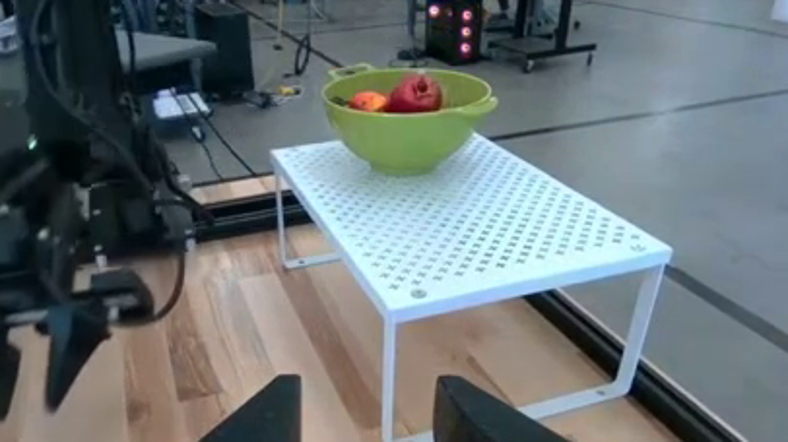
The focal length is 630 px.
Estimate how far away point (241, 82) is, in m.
4.115
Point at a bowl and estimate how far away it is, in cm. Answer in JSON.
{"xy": [400, 142], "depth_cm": 52.9}
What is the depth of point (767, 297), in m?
2.239
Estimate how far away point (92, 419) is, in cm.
52.4
